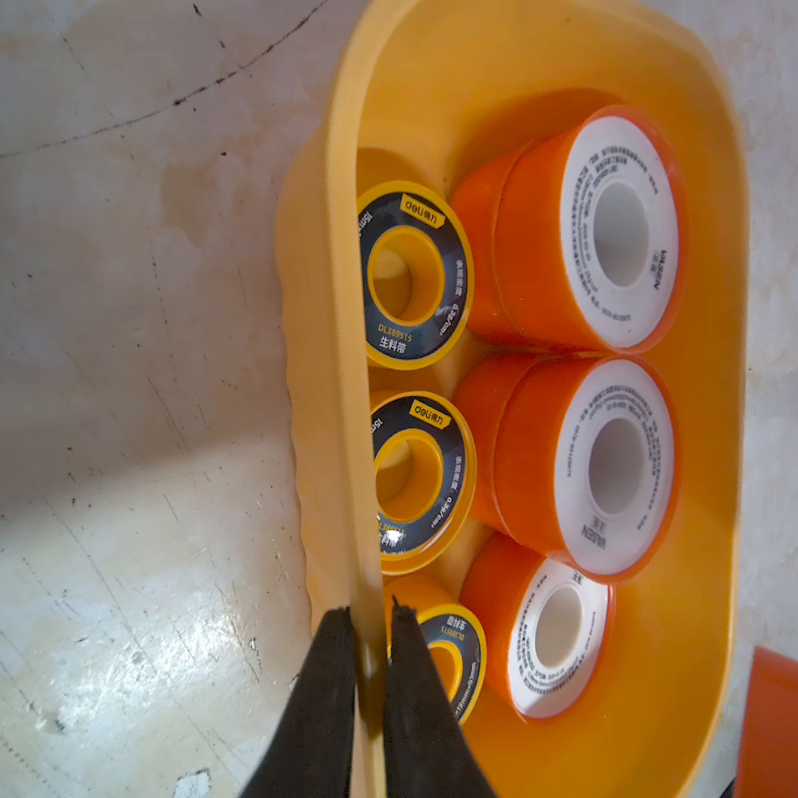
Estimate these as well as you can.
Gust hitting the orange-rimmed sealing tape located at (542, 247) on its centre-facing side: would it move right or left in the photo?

Right

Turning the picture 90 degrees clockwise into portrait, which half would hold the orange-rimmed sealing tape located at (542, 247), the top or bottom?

Bottom

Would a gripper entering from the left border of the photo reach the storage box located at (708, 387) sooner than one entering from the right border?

No

